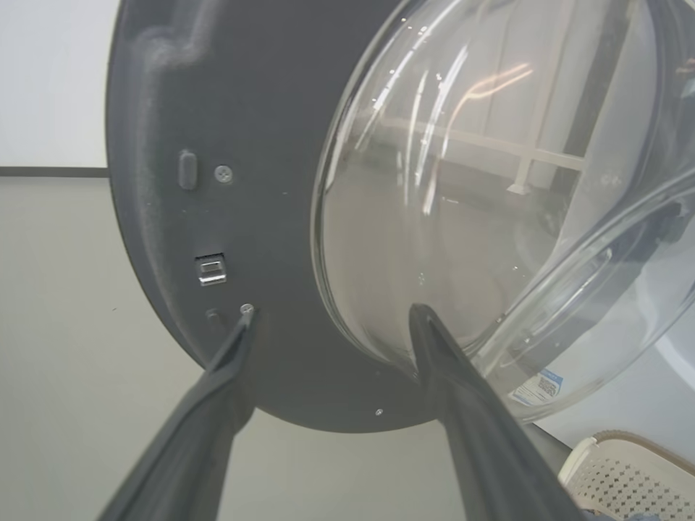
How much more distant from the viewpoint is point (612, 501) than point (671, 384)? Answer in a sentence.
The depth offset of point (612, 501) relative to point (671, 384) is 6.7cm.
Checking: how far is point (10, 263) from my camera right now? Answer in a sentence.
Relative to the camera, point (10, 263) sits at a depth of 70.8cm.
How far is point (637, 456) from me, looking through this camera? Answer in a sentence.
Measured from the camera, point (637, 456) is 46.4cm away.
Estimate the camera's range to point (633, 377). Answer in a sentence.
Relative to the camera, point (633, 377) sits at a depth of 44.7cm.
